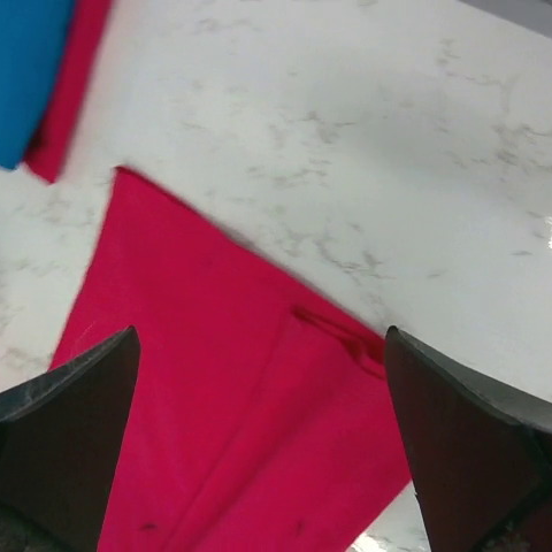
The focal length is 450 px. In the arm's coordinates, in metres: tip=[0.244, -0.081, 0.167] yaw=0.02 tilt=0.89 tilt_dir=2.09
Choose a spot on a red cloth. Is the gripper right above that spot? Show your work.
Red cloth: at (46, 152)
Where the gripper would land: (387, 285)
Gap right in the image ~ -0.279 m
Gap up in the image ~ 0.102 m
Image right, in the arm's axes = (cos(yaw), sin(yaw)) = (cos(0.02), sin(0.02)) = (1.000, 0.020)
Image up, in the arm's axes = (-sin(yaw), cos(yaw)) = (-0.020, 1.000)
Move = gap right * image right + gap up * image up = -0.279 * (1.000, 0.020) + 0.102 * (-0.020, 1.000) = (-0.281, 0.096) m
New position = tip + move = (0.244, -0.081) + (-0.281, 0.096) = (-0.037, 0.015) m
Length of the move = sqrt((-0.281)**2 + 0.096**2) = 0.297 m
Lined up (within 0.02 m)? 0.297 >= 0.02, so no
